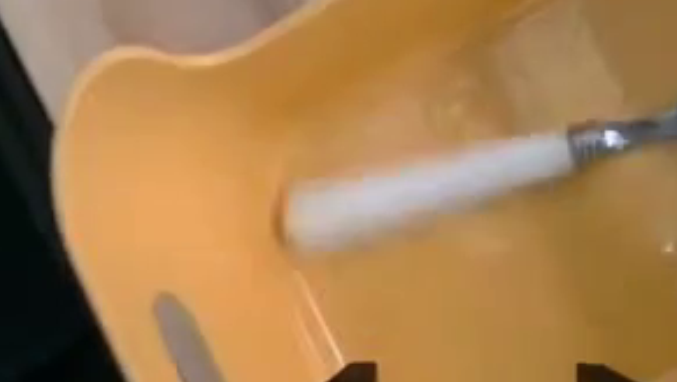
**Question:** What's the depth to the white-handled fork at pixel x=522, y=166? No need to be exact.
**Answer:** ~20 cm

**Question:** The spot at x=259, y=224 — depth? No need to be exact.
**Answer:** ~22 cm

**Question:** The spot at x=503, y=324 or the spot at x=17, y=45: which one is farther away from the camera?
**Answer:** the spot at x=17, y=45

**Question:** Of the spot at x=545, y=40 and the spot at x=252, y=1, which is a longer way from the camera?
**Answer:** the spot at x=252, y=1

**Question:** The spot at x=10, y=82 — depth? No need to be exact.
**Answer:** ~27 cm

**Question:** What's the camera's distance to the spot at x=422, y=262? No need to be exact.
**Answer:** ~22 cm

